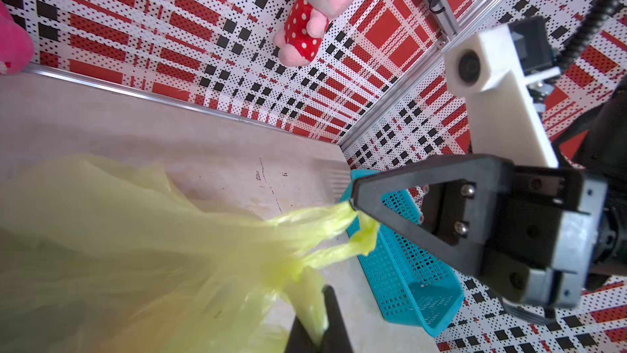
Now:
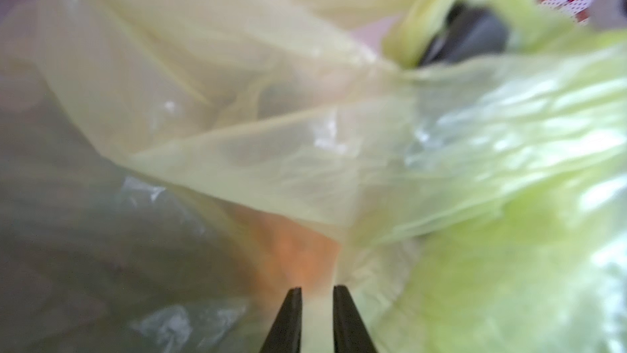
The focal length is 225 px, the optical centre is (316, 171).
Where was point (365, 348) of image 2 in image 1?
on the gripper
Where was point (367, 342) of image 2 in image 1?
on the gripper
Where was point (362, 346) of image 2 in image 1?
on the gripper
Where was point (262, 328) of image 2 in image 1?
out of view
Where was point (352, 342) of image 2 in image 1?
on the gripper
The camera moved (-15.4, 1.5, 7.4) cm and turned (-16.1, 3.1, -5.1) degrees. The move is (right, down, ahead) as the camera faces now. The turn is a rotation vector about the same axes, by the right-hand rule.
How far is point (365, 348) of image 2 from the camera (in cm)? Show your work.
In image 1: it moves with the camera, so can't triangulate
Estimated depth ≈ 6.3 cm
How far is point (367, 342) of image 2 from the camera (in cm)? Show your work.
In image 1: it moves with the camera, so can't triangulate
Estimated depth ≈ 6.6 cm
